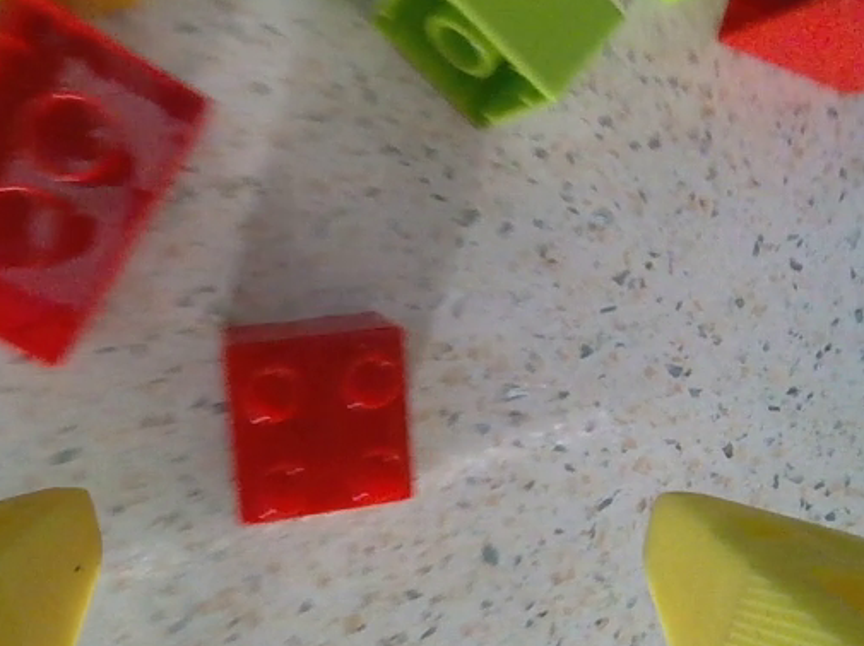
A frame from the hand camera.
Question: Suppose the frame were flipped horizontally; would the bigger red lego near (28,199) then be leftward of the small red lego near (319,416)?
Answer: No

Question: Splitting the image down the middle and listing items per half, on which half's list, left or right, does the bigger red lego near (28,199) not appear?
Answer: Right

